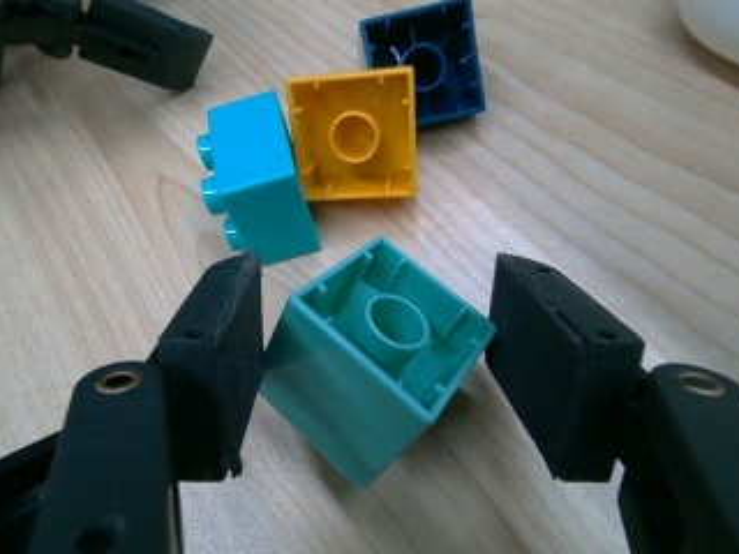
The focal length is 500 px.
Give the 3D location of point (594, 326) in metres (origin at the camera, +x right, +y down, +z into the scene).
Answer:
(0.033, 0.007, 0.076)

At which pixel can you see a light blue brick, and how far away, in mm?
[257, 171], 115 mm

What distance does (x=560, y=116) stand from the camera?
15.5cm

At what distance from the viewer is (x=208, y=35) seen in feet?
0.56

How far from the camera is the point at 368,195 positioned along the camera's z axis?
135 millimetres

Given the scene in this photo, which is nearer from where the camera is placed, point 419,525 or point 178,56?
point 419,525

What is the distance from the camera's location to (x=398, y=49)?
0.15m

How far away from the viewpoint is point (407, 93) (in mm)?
125

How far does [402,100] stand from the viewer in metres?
0.13

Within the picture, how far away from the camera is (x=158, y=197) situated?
158mm

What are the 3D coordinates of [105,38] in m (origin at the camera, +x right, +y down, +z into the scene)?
(-0.085, -0.077, 0.155)

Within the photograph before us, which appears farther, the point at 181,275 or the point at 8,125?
the point at 8,125

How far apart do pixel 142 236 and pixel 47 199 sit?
44mm

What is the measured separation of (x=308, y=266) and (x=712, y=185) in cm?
10.8

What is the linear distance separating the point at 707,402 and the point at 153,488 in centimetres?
6.7

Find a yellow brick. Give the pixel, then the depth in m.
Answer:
(354,132), 0.132 m

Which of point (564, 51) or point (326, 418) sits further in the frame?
point (564, 51)

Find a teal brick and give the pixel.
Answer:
(372,358)

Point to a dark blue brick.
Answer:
(423, 63)

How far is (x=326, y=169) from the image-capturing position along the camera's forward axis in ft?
0.45

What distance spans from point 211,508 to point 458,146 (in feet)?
0.39
